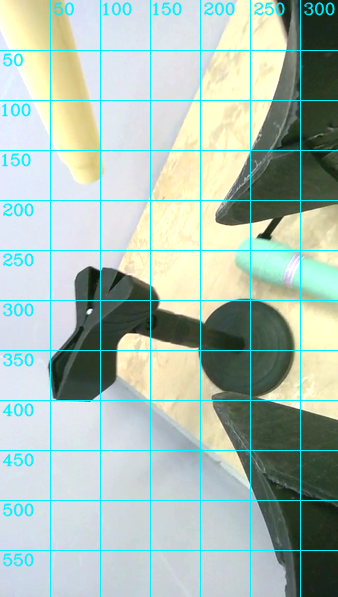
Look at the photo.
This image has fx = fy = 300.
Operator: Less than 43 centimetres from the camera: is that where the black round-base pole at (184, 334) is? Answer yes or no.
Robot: Yes
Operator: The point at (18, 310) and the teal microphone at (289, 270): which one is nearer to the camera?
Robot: The teal microphone at (289, 270)
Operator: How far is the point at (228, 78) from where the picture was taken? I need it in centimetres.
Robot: 46.7 centimetres
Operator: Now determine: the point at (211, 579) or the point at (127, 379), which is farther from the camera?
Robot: The point at (127, 379)
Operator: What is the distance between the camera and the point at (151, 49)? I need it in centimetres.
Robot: 42.9 centimetres
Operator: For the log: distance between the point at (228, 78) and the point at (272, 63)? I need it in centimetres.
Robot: 6.9 centimetres
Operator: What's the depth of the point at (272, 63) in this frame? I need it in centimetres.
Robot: 42.5 centimetres
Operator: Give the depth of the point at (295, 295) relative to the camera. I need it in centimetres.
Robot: 33.0 centimetres
